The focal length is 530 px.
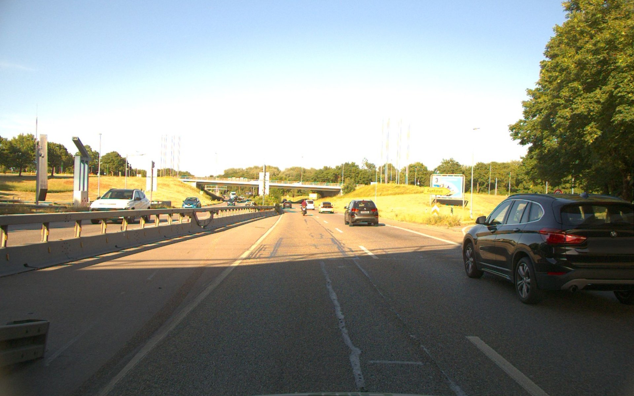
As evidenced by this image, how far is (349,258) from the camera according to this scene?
13.9m

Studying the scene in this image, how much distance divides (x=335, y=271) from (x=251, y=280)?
2174 mm

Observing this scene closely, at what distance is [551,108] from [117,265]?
28030 millimetres

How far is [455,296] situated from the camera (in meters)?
8.60

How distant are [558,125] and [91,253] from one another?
2011 cm

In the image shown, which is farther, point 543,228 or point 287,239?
point 287,239

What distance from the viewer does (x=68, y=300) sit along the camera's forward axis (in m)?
7.28

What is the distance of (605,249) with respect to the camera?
6.51 m

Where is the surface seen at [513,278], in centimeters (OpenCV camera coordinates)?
(312, 131, 870)

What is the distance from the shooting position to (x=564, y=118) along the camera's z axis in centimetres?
2285

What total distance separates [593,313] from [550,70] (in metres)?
18.9

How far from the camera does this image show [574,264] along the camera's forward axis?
6.65 metres

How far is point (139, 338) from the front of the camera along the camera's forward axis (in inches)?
226

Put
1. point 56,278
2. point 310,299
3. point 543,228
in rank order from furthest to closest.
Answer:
point 56,278
point 310,299
point 543,228

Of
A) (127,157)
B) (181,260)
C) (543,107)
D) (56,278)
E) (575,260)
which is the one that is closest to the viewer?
(575,260)

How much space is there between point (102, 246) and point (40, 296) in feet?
17.5

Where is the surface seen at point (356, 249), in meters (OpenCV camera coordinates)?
(1.08, 1.62, 16.69)

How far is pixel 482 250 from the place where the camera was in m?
10.1

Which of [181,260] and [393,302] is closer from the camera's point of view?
[393,302]

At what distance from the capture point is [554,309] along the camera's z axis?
23.4ft

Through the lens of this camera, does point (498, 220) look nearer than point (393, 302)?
No

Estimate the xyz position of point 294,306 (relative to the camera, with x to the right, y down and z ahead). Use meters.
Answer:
(-0.40, 1.53, 7.65)

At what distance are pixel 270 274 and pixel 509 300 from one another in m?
4.81
